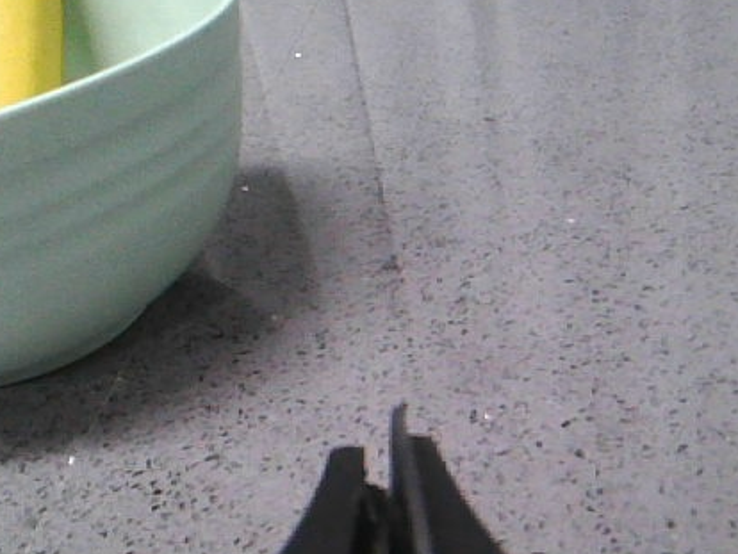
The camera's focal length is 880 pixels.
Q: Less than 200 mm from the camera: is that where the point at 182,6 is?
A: no
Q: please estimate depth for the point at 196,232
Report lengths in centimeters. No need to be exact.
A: 28 cm
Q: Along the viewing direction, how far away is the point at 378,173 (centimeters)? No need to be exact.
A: 39 cm
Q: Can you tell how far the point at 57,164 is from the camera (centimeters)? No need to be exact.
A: 22 cm
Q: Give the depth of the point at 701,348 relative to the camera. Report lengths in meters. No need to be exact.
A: 0.25 m
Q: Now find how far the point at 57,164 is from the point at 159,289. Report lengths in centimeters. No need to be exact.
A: 7 cm
